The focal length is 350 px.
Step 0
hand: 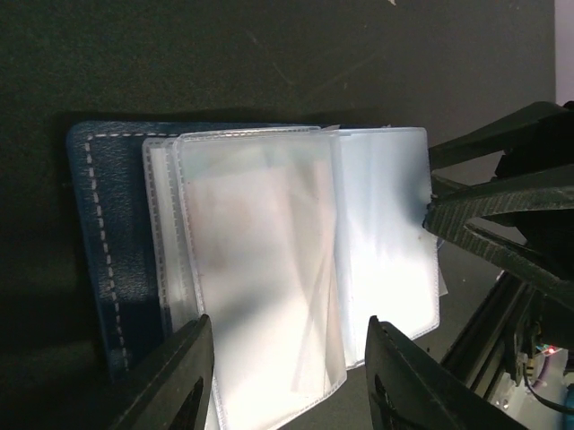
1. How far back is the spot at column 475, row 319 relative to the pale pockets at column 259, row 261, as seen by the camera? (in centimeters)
That's about 18.4cm.
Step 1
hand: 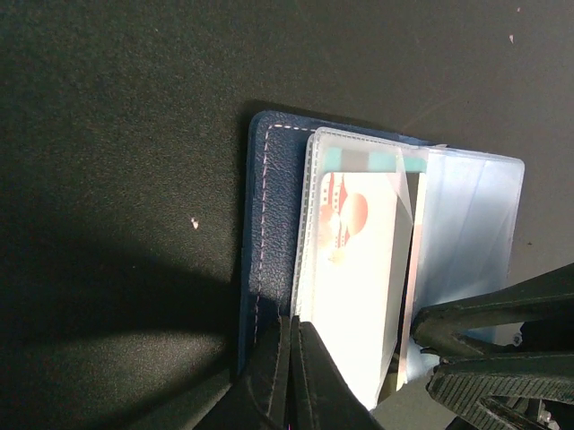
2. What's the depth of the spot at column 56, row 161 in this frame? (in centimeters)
Roughly 6.0cm from the viewpoint.
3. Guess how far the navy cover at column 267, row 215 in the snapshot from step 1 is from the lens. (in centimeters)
That's 8.8cm.
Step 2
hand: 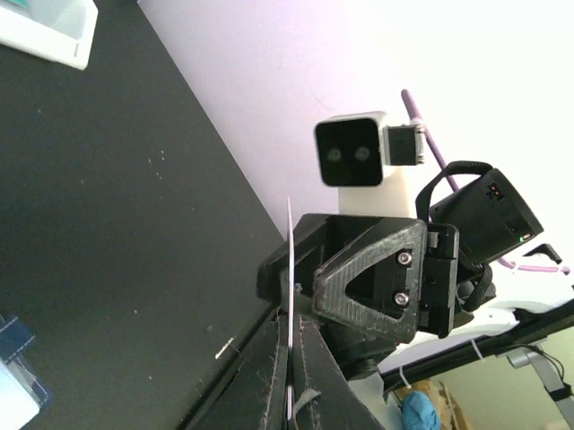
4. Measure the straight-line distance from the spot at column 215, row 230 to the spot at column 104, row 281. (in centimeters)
Somewhere around 21.2cm.
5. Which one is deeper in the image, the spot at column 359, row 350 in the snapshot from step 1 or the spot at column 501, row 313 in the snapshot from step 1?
The spot at column 501, row 313 in the snapshot from step 1 is the more distant one.
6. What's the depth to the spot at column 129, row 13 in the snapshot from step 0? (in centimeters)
Approximately 8.9cm.
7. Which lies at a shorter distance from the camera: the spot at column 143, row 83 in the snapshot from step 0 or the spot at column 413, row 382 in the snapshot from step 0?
It looks like the spot at column 413, row 382 in the snapshot from step 0 is nearer.
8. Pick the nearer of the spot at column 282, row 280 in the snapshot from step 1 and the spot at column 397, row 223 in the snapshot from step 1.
That would be the spot at column 282, row 280 in the snapshot from step 1.
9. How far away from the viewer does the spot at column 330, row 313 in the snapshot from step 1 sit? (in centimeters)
Estimated at 10.5cm.
